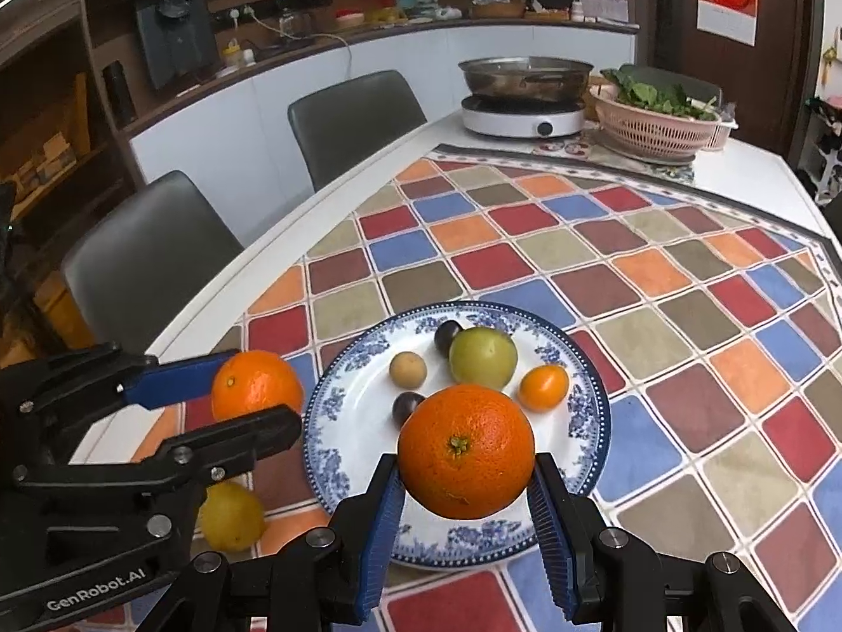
A grasp on the orange at column 465, row 450 requires a jaw opening of about 0.04 m.
The distance separating the orange at column 465, row 450 and the yellow fruit at column 232, row 521 is roughly 0.19 m.
The z-distance from the camera to the blue-and-white plate at column 348, row 418 is 0.28 m.
